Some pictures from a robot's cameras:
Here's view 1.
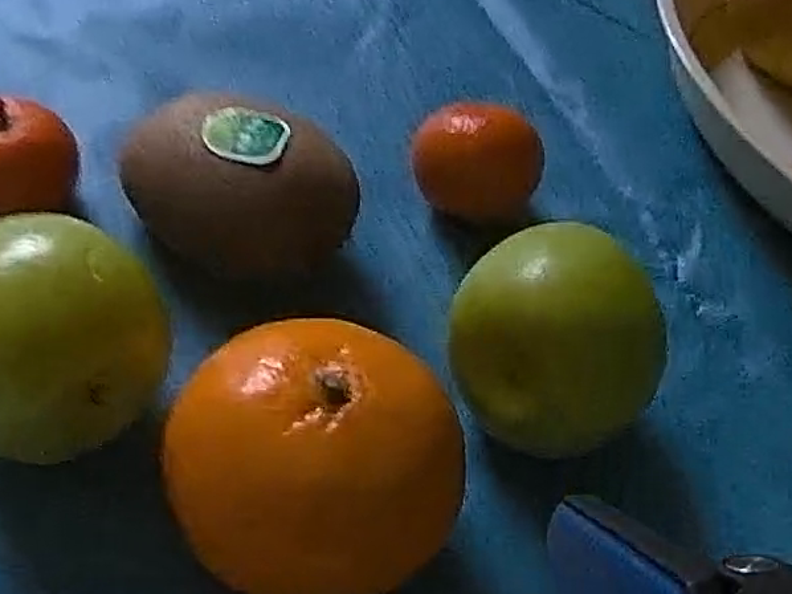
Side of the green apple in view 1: left.
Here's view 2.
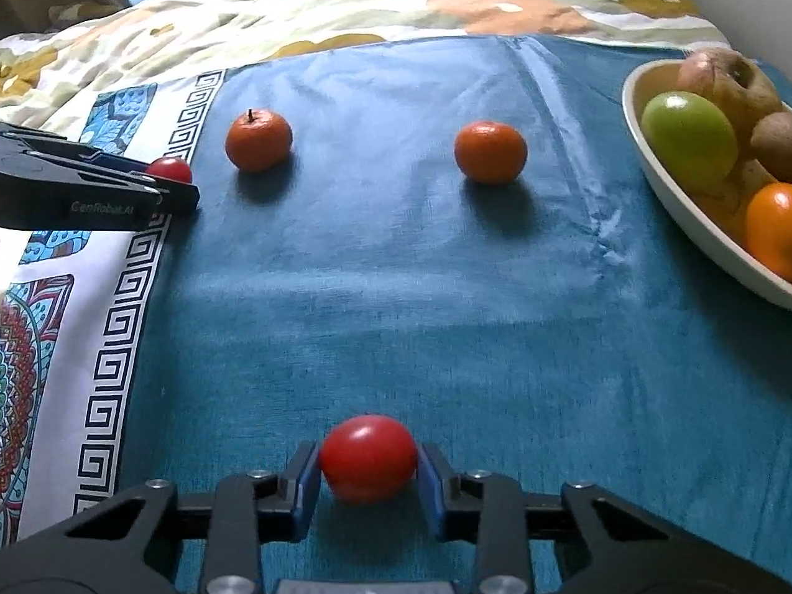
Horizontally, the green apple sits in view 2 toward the right.
